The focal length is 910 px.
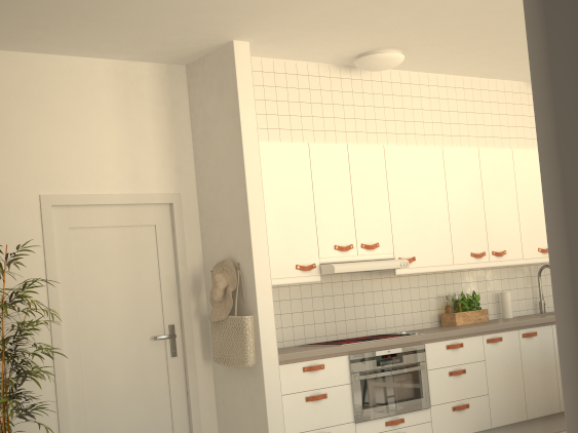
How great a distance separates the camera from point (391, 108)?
6.80 metres

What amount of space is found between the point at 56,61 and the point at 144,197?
39.1 inches

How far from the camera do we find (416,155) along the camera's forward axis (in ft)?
22.5

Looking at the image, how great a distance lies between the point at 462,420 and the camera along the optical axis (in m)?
6.51

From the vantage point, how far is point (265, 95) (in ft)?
20.2

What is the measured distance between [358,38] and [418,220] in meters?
1.56

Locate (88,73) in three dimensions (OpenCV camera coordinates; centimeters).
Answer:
(-126, -90, 579)

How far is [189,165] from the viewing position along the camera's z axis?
20.1 feet

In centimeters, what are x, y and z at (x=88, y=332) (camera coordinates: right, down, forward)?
(-124, 72, 560)

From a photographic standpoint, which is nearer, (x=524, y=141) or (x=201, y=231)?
(x=201, y=231)

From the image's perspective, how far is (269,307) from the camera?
562cm

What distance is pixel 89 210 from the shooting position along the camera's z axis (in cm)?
570

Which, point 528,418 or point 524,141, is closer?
point 528,418

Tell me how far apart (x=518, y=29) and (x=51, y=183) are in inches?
125

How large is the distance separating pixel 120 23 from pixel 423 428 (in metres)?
3.37

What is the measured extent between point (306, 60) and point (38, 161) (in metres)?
1.97

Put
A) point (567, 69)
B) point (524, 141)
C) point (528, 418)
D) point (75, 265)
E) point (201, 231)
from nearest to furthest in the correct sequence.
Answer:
1. point (567, 69)
2. point (75, 265)
3. point (201, 231)
4. point (528, 418)
5. point (524, 141)

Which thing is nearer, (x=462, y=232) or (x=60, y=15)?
(x=60, y=15)

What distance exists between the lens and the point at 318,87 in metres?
6.42

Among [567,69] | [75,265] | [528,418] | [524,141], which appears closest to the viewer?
[567,69]

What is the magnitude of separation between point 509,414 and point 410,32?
117 inches

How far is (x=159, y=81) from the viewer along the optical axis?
607cm

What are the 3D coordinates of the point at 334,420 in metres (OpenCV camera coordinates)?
(0.29, 1.33, 5.86)
